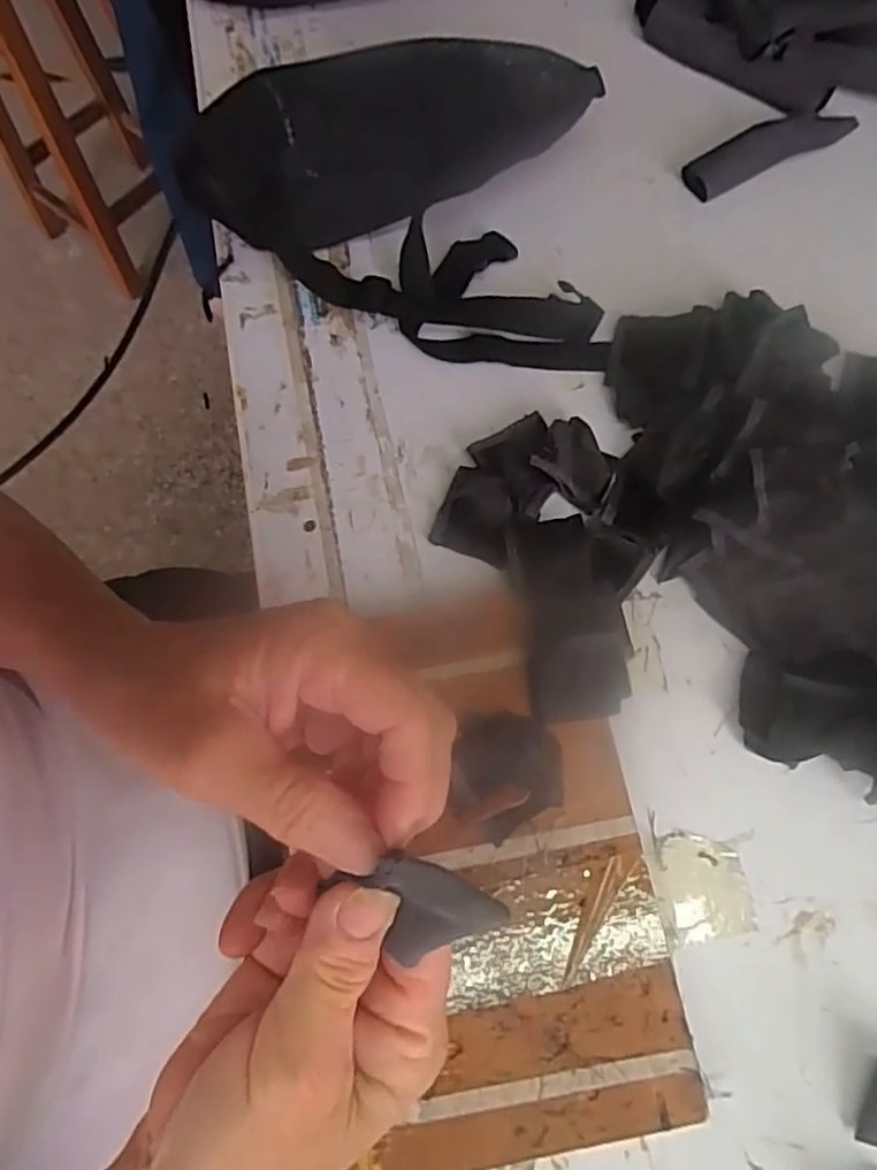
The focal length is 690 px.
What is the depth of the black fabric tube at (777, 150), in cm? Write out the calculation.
Endpoints: (688, 191), (852, 116)
Real span ≈ 13.3 cm
Span in the image = √((852 − 688)² + (191 − 116)²) = 180 px
Depth = focal length × real span / span in the image = 690 × 13.3 / 180 = 51.0 cm
